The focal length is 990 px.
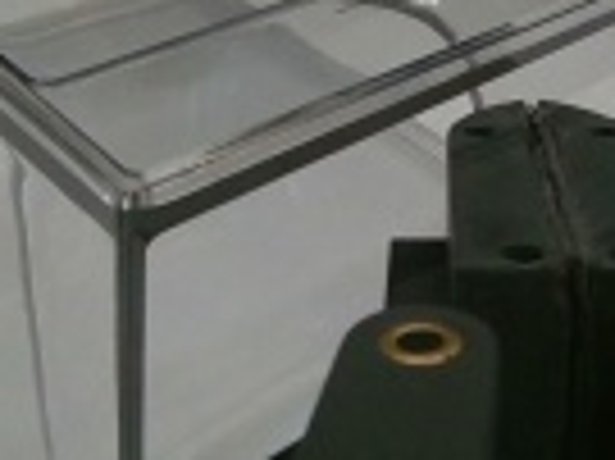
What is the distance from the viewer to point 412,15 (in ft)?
0.288

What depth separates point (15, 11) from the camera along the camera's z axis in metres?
0.292

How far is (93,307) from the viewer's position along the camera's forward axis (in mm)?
78

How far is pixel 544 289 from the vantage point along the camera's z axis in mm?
76

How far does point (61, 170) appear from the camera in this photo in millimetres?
74

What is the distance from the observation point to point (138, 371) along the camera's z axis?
0.077 m
